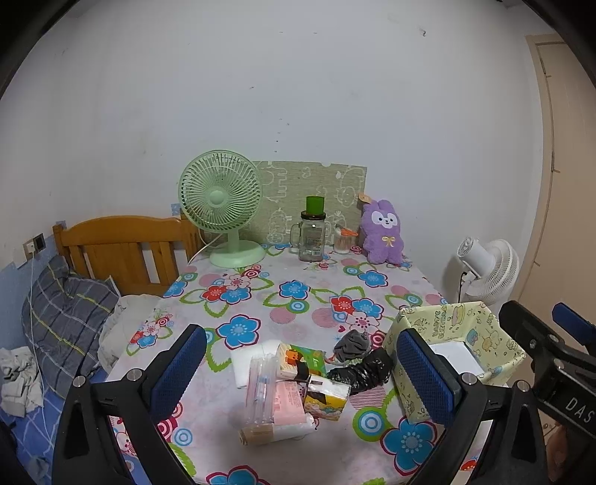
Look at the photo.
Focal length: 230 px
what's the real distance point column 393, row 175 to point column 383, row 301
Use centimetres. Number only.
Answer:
45.9
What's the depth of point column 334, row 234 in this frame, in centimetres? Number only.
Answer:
74.4
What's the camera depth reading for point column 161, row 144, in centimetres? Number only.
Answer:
62.3
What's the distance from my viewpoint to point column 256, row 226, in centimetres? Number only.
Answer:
77.9
